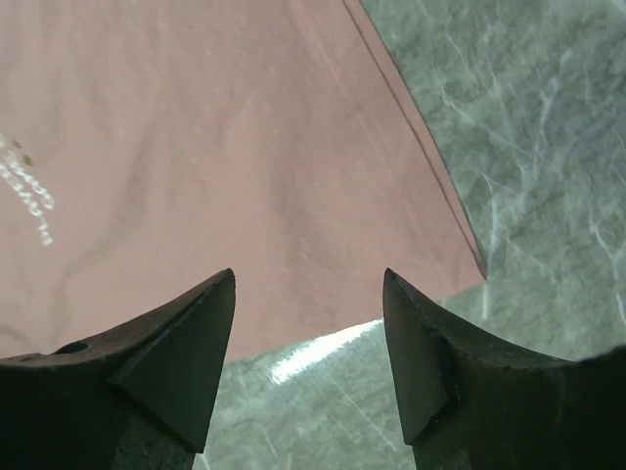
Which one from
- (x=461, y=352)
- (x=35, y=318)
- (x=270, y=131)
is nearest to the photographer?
(x=461, y=352)

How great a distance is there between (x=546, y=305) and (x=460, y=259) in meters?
0.061

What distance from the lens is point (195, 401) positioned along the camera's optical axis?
103 mm

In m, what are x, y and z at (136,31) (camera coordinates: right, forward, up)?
(-0.135, 0.278, 0.147)

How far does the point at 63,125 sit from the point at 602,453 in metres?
0.382

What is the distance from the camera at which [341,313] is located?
28.6 cm

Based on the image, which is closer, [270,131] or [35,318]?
[270,131]

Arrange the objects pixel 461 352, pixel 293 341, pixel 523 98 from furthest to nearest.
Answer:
pixel 293 341, pixel 523 98, pixel 461 352

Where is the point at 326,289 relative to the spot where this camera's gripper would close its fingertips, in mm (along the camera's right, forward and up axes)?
(9, 136, -23)

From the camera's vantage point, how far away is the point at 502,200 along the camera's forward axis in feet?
0.786

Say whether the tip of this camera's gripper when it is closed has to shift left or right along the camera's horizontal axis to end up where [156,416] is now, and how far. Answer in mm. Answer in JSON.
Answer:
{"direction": "left", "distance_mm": 29}

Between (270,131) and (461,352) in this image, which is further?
(270,131)

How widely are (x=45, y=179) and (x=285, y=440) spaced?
306mm

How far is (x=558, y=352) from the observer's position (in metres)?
0.251

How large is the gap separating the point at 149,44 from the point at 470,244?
0.877 feet

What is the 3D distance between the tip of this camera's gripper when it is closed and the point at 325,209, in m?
0.127

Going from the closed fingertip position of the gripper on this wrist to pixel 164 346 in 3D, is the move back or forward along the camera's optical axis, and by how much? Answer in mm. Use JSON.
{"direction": "back", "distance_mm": 65}

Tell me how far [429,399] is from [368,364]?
0.713 feet

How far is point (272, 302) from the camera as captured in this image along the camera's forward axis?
0.299 meters

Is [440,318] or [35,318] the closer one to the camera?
[440,318]

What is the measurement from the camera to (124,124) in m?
0.298

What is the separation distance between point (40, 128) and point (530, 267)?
394mm

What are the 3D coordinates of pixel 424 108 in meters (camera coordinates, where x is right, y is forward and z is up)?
(0.065, 0.239, 0.078)

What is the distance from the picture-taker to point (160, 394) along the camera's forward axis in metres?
0.082

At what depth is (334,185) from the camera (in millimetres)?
265

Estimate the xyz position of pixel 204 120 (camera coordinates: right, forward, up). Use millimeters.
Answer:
(-84, 280, 82)

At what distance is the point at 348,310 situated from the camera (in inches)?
11.19
